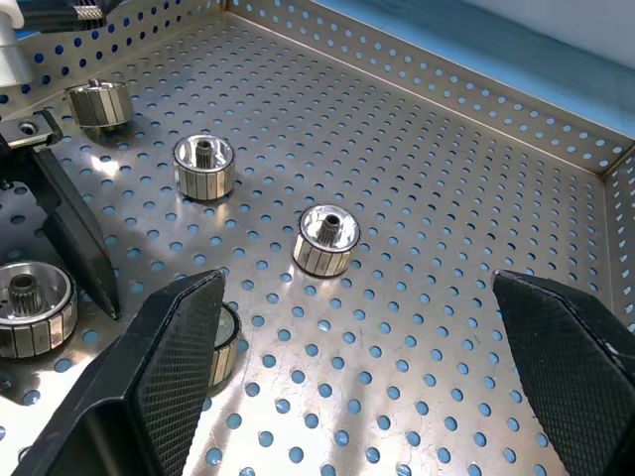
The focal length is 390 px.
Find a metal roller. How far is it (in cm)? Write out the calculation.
Location: (329, 233)
Edge pixels: (320, 276), (334, 205)
Size in the image = √((334 − 320)² + (276 − 205)²) = 72 px
True size ≈ 4.1 cm
Depth = focal length × true size / size in the image = 390 × 4.1 / 72 = 22.2 cm
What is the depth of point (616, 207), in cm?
30.9
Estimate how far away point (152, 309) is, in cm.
7.3
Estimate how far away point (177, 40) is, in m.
0.346
